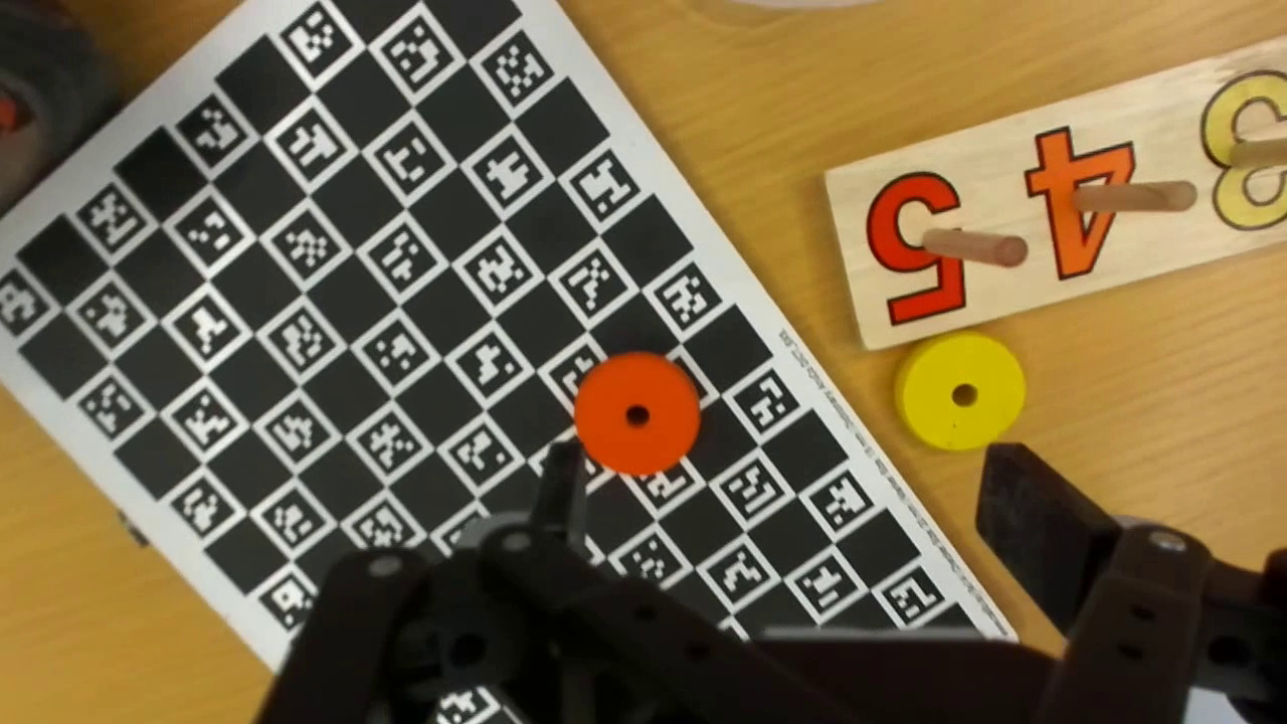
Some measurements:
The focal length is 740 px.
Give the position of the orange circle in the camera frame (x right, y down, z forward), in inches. (-0.1, 0.5, 8.7)
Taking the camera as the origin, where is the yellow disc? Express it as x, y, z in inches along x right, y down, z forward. (3.7, 0.2, 8.8)
